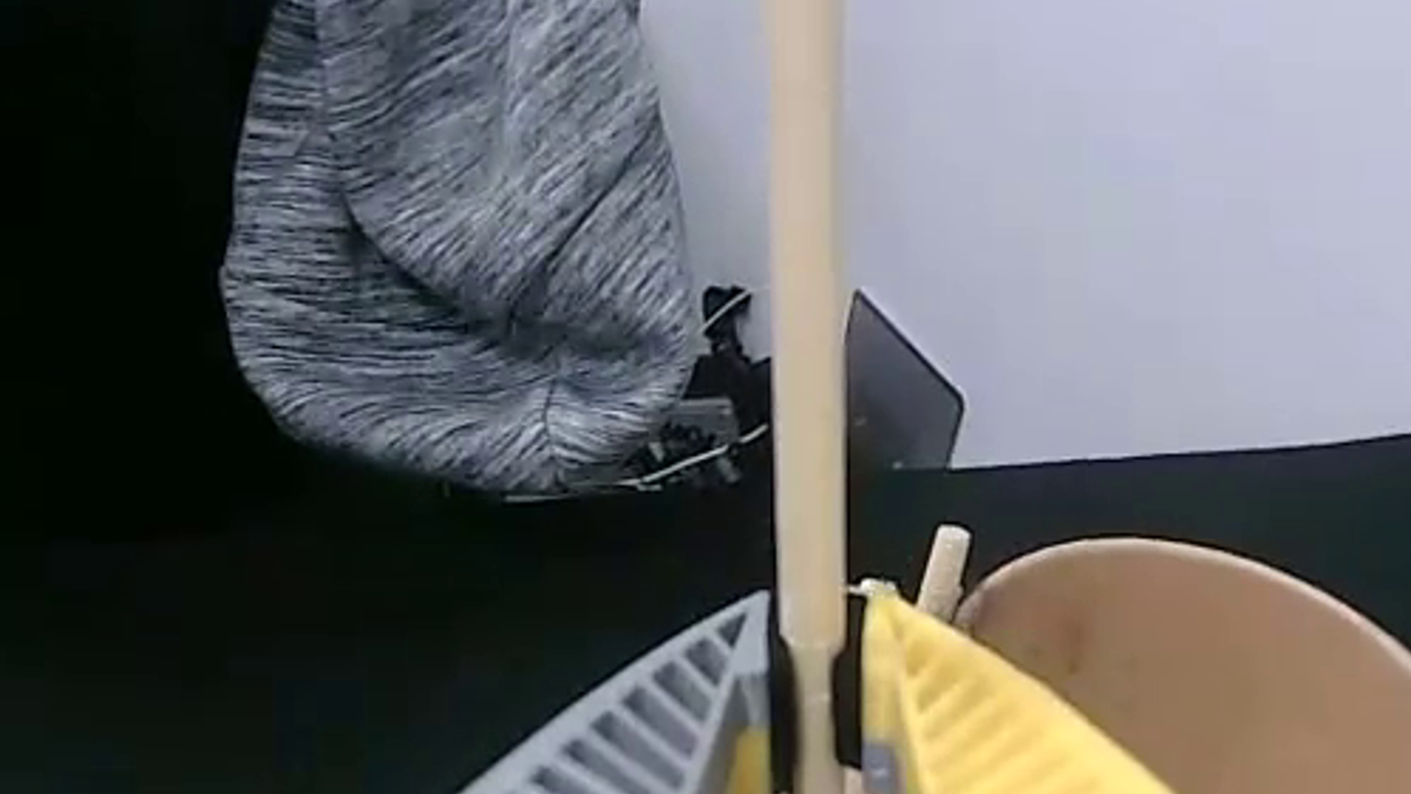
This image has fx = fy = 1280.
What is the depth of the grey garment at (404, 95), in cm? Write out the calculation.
Actual span ≈ 14.7 cm
Edges: (244, 131), (639, 43)
Span in pixels = √((639 − 244)² + (131 − 43)²) = 405 px
Distance = focal length × actual span / span in pixels = 1280 × 14.7 / 405 = 46.5 cm
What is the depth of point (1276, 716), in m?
0.218
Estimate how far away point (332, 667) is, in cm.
38.2
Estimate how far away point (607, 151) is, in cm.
43.4
